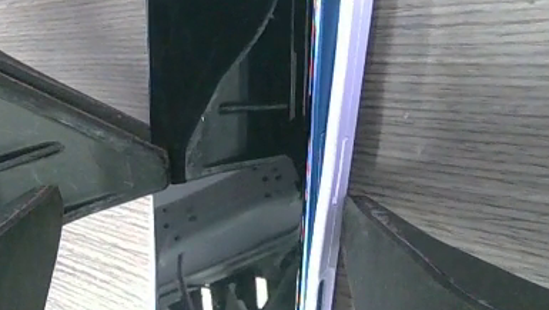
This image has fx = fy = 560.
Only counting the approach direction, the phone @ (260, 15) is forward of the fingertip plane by 3.2 cm.
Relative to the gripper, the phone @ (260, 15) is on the right.
